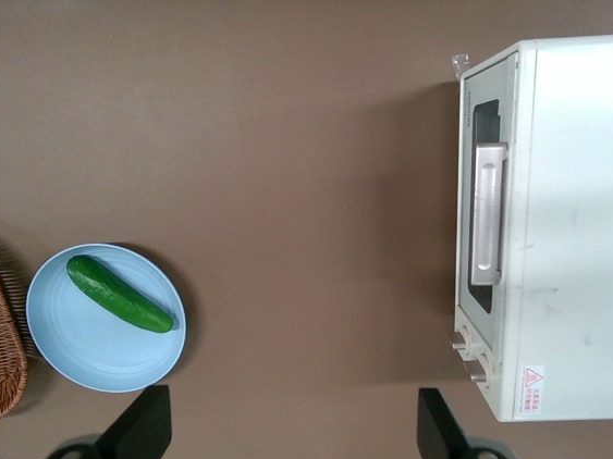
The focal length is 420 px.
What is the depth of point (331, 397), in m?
0.65
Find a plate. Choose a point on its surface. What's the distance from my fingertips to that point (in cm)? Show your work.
Where the fingertips would meet: at (301, 388), depth ≈ 15.5 cm
Plate: at (97, 349), depth ≈ 61.8 cm
Forward = object depth - fingertip depth = 61.8 - 15.5 = 46.3 cm
Right of the fingertips ≈ -33.3 cm
Down from the fingertips ≈ 10.4 cm
Straight-line distance = √(forward² + right² + down²) = √(46.3² + (-33.3)² + 10.4²) = 58.0 cm
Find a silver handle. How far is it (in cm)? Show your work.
Pixel: (491, 156)
Edges: (485, 285), (491, 144)
Size in the image = √((491 - 485)² + (285 - 144)²) = 141 px
Physical size ≈ 13.3 cm
Distance = focal length × physical size / size in the image = 420 × 13.3 / 141 = 39.6 cm
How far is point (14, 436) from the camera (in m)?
0.66
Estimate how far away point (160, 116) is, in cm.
54.9
